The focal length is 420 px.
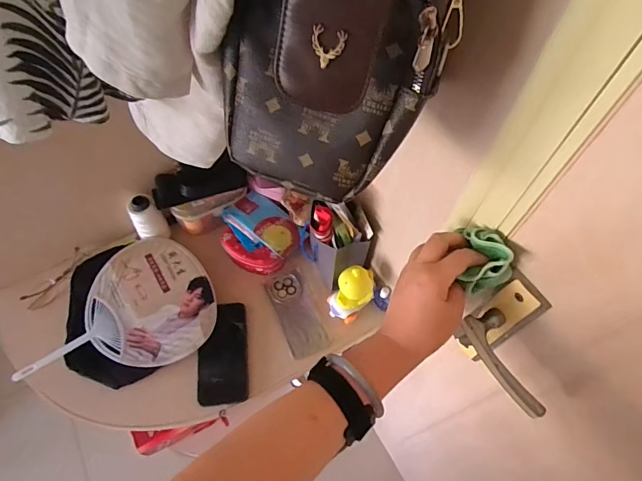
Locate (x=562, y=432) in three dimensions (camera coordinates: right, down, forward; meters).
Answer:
(0.273, 0.217, 0.471)

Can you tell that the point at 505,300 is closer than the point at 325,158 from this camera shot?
No

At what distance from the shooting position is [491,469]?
710 millimetres

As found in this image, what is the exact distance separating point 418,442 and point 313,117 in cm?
89.0

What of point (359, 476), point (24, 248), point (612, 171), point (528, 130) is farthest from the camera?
point (359, 476)

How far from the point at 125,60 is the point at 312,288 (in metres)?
0.531

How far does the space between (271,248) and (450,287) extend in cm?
39.7

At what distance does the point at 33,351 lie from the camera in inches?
27.96

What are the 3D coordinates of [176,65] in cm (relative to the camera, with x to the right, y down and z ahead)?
(-10.6, -12.9, 30.8)

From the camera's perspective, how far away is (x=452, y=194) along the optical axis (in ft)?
1.512

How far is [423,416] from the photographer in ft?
2.752

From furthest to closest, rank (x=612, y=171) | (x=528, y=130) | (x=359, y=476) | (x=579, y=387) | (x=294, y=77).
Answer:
(x=359, y=476), (x=579, y=387), (x=528, y=130), (x=612, y=171), (x=294, y=77)

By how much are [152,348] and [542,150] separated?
59.7 centimetres

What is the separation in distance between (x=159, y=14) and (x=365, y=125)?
0.149m

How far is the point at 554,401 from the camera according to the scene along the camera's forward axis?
0.460 metres

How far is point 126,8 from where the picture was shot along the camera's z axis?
0.255 meters

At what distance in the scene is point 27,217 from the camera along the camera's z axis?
0.844 m

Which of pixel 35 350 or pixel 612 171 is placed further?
pixel 35 350

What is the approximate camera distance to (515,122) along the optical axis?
34.3 centimetres

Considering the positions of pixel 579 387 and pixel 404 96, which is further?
pixel 579 387

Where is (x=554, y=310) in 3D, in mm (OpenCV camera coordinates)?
(223, 67, 398)

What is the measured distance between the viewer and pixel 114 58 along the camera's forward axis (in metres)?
0.289

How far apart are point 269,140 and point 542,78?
0.675ft
